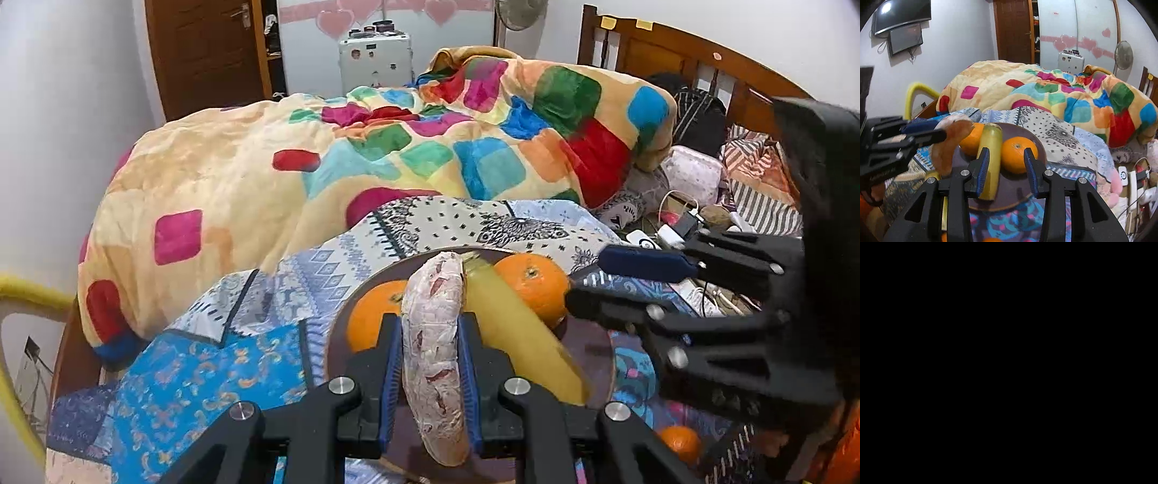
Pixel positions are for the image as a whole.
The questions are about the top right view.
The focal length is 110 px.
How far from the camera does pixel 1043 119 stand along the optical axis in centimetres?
35.1

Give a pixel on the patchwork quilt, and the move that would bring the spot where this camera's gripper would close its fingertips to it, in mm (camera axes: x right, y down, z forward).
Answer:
(1073, 96), offset (295, -151, 296)

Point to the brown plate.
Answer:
[1035,141]

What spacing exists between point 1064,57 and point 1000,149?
1.574 meters

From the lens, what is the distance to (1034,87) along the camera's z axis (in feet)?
1.650

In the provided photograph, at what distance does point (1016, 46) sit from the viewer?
82.72 inches

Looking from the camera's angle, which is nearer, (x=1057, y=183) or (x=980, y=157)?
(x=1057, y=183)

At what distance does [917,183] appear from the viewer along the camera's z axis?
163 millimetres

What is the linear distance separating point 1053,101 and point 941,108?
2.053ft

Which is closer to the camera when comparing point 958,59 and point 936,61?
point 936,61

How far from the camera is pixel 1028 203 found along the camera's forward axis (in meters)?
0.142

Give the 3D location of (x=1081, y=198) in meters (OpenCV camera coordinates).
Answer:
(0.046, 0.046, 0.047)

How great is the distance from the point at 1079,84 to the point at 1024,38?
75.99 inches

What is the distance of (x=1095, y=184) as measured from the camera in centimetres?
13.8

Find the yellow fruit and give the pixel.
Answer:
(991, 159)

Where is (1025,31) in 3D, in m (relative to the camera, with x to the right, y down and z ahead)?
(0.402, -1.901, 1.800)

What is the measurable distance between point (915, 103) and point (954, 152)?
1213 mm

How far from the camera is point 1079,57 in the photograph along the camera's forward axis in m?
1.071

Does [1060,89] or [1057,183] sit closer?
[1057,183]

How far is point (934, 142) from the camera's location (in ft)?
0.379
